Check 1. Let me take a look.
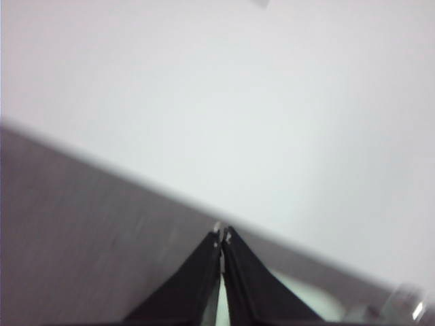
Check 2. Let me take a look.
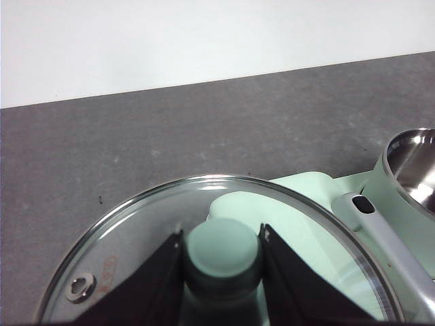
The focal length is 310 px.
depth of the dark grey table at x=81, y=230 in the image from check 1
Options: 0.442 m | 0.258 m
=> 0.442 m
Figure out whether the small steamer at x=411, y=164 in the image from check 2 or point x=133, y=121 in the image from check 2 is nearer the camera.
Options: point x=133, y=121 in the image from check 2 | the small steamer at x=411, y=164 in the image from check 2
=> the small steamer at x=411, y=164 in the image from check 2
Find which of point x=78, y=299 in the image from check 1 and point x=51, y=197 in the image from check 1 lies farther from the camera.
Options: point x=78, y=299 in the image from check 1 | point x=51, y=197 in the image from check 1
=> point x=51, y=197 in the image from check 1
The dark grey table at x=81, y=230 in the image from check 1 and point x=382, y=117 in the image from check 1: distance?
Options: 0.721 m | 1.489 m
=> 0.721 m
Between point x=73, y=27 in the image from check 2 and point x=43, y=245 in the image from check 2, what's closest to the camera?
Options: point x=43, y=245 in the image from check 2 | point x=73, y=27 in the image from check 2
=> point x=43, y=245 in the image from check 2
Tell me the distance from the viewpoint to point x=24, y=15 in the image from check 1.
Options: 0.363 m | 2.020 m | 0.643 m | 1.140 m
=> 0.643 m
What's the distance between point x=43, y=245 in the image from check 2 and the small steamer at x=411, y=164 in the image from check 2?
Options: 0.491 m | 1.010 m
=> 0.491 m
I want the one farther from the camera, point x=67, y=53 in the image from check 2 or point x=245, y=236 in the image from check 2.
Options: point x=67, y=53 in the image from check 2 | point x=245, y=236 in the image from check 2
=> point x=67, y=53 in the image from check 2
